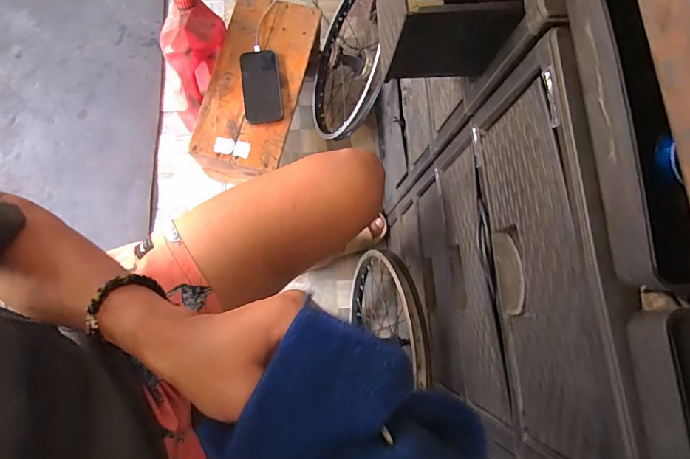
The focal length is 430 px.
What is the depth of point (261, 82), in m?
0.927
